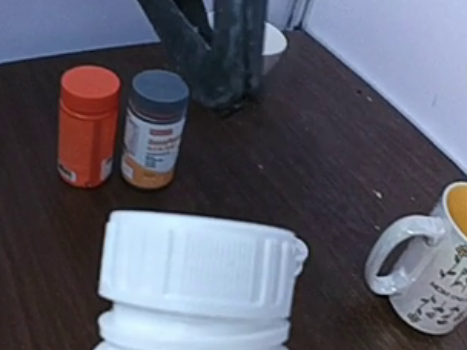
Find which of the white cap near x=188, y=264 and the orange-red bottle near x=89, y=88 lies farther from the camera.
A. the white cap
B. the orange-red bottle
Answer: B
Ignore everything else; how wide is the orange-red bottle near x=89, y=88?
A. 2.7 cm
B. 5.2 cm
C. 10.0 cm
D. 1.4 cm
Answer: B
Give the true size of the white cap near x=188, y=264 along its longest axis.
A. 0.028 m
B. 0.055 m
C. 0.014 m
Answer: A
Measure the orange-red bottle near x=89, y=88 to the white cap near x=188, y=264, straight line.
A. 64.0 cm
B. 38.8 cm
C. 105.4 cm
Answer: B
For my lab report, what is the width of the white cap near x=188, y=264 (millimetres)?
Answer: 12 mm.
